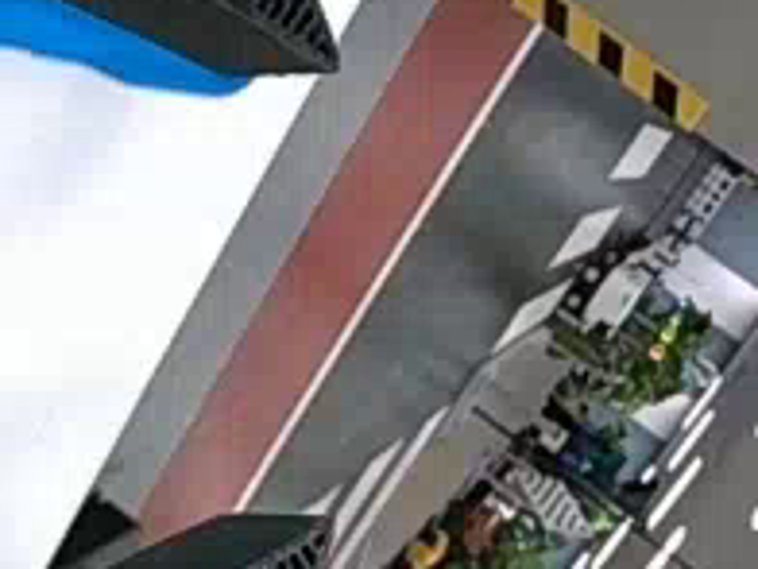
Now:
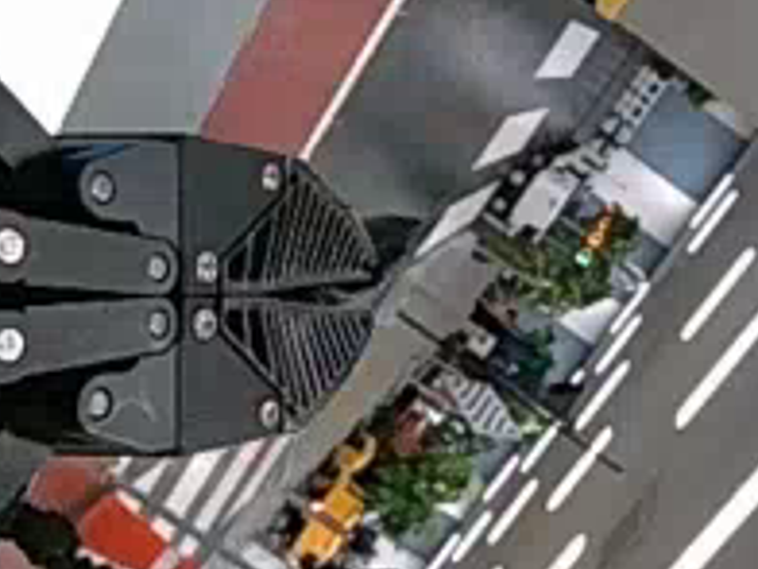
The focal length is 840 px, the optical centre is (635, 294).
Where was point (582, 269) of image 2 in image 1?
[654, 364]
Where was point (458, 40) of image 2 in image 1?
[537, 148]
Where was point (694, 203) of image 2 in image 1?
out of view
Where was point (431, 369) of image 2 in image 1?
[503, 464]
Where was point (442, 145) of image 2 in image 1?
[520, 248]
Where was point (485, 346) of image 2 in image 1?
[557, 441]
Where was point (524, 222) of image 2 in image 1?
[597, 318]
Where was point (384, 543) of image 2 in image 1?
out of view
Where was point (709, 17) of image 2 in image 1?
out of view
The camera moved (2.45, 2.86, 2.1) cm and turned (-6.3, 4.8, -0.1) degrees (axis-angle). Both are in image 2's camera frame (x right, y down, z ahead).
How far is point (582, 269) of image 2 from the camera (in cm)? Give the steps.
In image 1: (654, 364)
Lens distortion: small
With the camera's turn undone = (654, 364) rotated by (6.3, -4.8, 0.1) degrees = (583, 271)
Parallax in y = 271 - 269 = 2 px, too small to triangulate
Depth by eye ≈ 968.7 cm
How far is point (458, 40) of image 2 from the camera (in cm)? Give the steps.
In image 1: (537, 148)
Lens distortion: small
With the camera's turn undone = (537, 148) rotated by (6.3, -4.8, 0.1) degrees = (462, 48)
Parallax in y = 48 - 40 = 8 px, too small to triangulate
Depth by eye ≈ 428.0 cm
